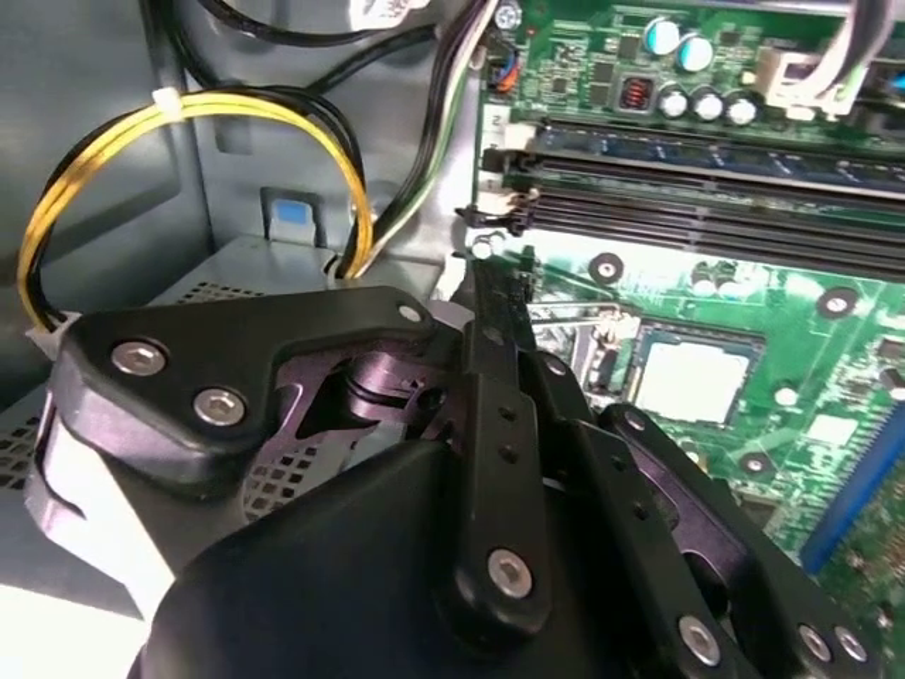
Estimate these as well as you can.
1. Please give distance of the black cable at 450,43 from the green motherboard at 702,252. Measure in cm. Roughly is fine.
10 centimetres.
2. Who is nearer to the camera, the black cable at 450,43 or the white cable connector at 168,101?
The white cable connector.
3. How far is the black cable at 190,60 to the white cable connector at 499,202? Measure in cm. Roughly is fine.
12 centimetres.
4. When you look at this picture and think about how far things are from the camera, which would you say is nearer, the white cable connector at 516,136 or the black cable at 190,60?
The white cable connector.
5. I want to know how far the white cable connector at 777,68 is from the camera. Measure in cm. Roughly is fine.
13 centimetres.
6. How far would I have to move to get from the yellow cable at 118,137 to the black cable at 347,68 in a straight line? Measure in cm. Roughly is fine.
8 centimetres.
